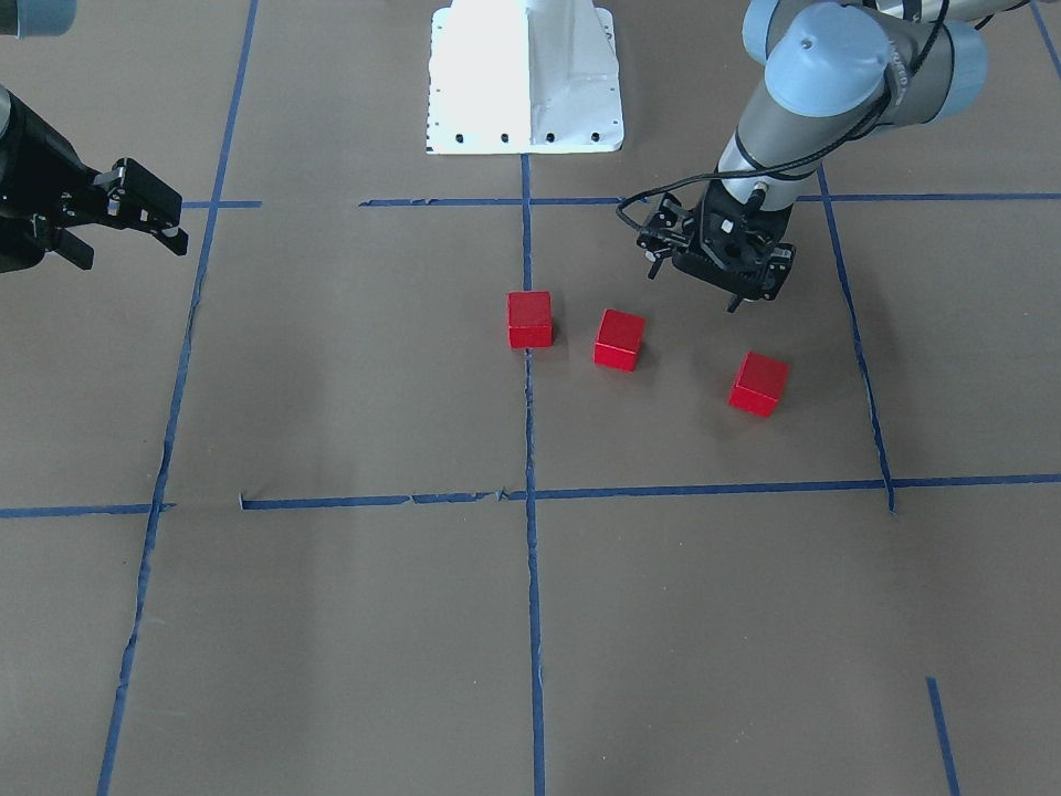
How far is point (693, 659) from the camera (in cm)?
77.5
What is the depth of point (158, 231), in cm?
62.6
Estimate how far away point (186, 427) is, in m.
0.850
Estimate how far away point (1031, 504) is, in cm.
85.2
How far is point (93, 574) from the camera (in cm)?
78.2
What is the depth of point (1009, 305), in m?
0.964
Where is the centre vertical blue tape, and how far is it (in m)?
(536, 638), 0.776 m
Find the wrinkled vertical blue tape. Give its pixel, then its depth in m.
(833, 238), 0.995 m
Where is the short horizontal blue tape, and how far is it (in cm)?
(86, 509), 80.9 cm
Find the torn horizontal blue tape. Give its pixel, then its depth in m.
(326, 502), 0.820 m
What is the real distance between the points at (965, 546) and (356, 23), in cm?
107.3
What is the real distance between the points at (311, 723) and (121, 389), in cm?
43.7
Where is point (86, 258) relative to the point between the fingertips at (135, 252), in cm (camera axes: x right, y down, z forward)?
-4.3, 0.5, 0.0
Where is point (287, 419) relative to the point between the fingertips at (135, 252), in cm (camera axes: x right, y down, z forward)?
6.4, 15.1, 18.3
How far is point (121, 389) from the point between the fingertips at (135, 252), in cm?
26.0
